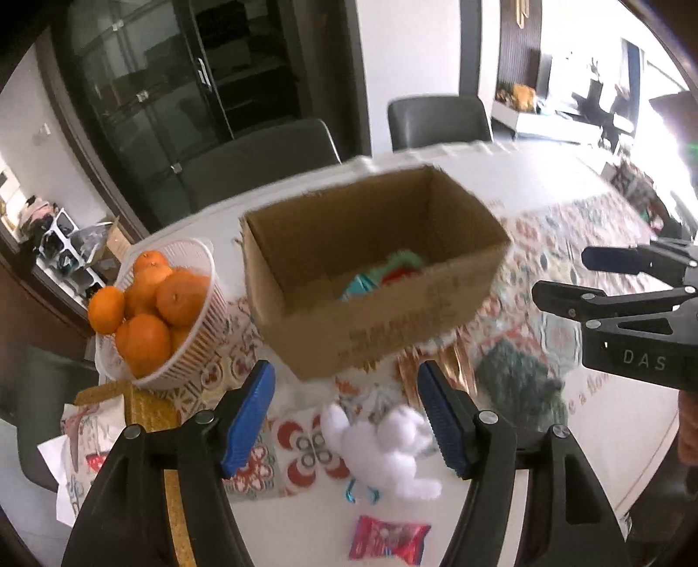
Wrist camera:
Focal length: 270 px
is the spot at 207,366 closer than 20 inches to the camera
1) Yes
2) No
1
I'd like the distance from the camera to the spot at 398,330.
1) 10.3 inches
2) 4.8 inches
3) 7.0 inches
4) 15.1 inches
1
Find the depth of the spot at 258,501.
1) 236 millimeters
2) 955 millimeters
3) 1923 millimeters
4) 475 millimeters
1
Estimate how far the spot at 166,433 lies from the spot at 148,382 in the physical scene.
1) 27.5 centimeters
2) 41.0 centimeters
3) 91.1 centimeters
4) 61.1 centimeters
1
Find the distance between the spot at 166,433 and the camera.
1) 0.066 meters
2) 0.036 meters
1
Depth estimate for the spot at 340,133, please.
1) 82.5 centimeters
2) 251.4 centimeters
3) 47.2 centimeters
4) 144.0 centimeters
4
